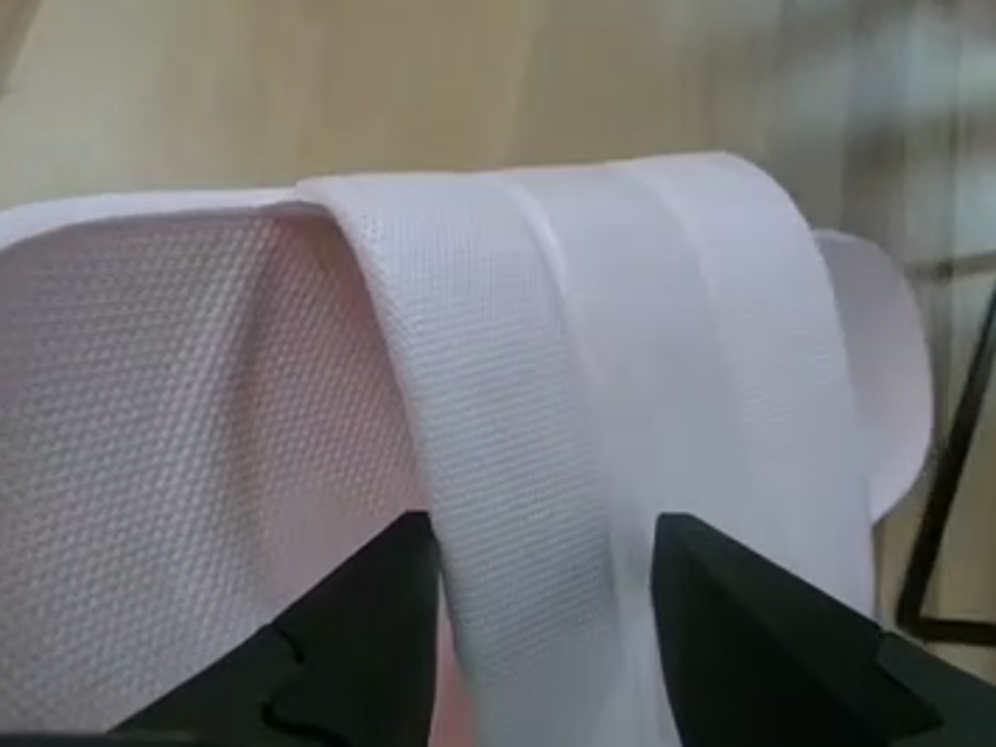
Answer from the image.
**Measure the gap from the fingertips to the pink slide.**
5.5 cm.

